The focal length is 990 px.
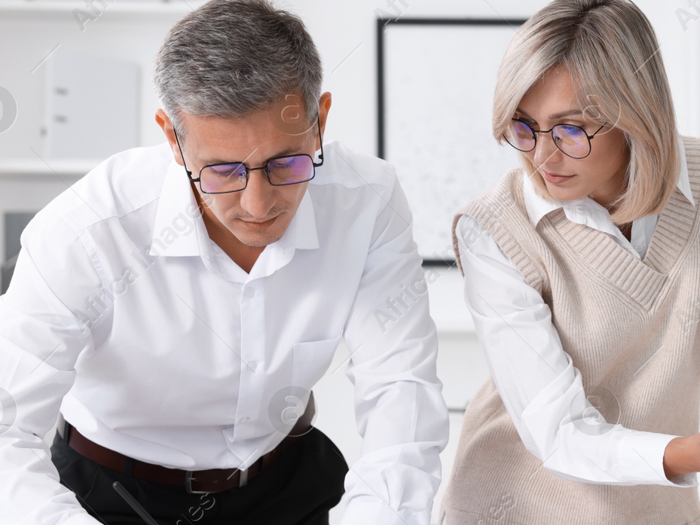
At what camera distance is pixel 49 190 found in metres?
3.34

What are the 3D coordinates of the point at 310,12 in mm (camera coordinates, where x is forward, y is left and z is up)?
(3274, 126, 819)

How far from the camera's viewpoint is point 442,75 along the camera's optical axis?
126 inches

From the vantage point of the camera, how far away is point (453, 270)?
325cm

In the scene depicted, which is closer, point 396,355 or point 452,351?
point 396,355

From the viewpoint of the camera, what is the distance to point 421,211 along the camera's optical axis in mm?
3211

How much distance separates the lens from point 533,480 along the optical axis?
1.46 m

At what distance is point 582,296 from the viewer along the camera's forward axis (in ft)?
4.72

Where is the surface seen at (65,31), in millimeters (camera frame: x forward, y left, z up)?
(3337, 923, 754)

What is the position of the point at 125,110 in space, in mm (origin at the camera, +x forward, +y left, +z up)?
(3272, 717, 489)

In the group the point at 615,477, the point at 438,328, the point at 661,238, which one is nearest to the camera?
the point at 615,477

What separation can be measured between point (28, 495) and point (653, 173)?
0.92 meters

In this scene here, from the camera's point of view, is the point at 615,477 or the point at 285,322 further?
the point at 285,322

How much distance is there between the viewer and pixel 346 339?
155 centimetres

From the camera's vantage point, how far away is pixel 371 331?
59.1 inches

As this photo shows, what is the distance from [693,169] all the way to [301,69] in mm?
625

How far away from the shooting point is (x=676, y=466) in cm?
113

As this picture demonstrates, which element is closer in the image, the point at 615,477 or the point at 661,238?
the point at 615,477

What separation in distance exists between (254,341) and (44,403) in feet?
0.99

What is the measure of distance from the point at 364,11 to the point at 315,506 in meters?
2.06

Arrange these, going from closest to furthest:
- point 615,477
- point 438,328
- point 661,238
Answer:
point 615,477, point 661,238, point 438,328

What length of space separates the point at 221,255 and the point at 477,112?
6.19ft

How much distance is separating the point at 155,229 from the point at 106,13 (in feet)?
6.66
